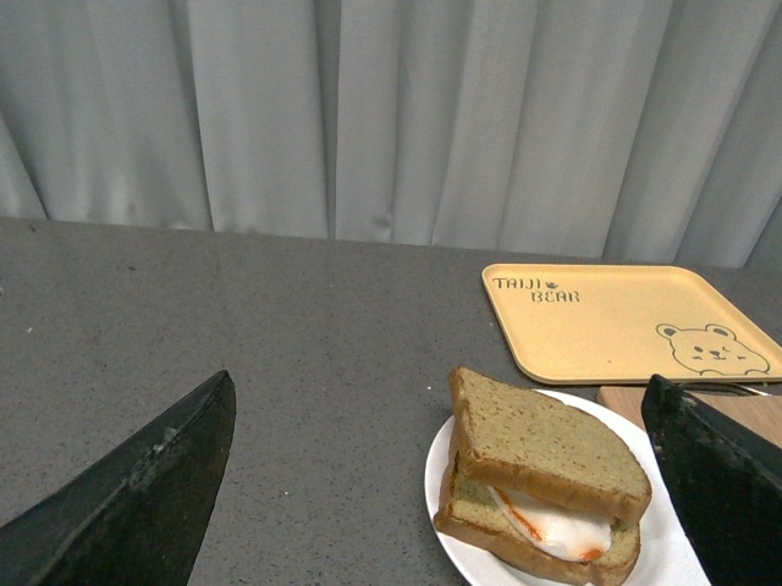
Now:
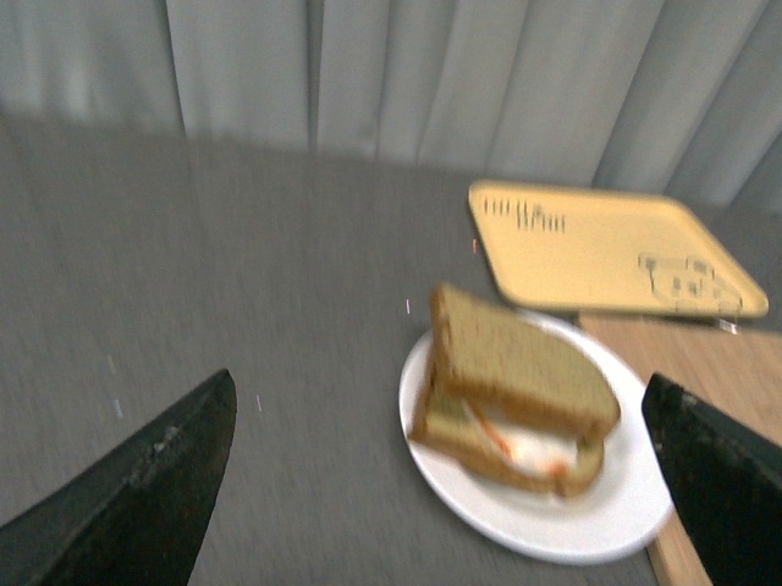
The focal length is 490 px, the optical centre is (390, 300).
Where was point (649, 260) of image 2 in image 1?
[668, 330]
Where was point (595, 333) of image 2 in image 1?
[619, 407]
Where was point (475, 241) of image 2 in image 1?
[492, 319]
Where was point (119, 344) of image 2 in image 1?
hidden
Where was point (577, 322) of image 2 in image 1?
[599, 396]
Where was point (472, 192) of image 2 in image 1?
[485, 273]
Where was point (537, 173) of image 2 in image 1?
[547, 250]
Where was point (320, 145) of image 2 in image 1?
[338, 237]
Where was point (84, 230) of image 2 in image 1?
[121, 328]
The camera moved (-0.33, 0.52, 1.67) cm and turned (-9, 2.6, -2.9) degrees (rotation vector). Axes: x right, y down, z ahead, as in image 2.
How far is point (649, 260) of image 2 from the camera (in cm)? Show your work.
Same point in image 1: (668, 330)
Lens distortion: small
Corrected for the turn = (668, 330) rotated by (9, -2.6, 2.9) degrees = (640, 266)
Shift in x = 640 - 649 = -9 px, too small to triangulate
Estimated depth ≈ 58.7 cm
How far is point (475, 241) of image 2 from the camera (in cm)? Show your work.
Same point in image 1: (492, 319)
Lens distortion: small
Corrected for the turn = (492, 319) rotated by (9, -2.6, 2.9) degrees = (470, 247)
Shift in y = 247 - 241 = 6 px, too small to triangulate
Estimated depth ≈ 56.9 cm
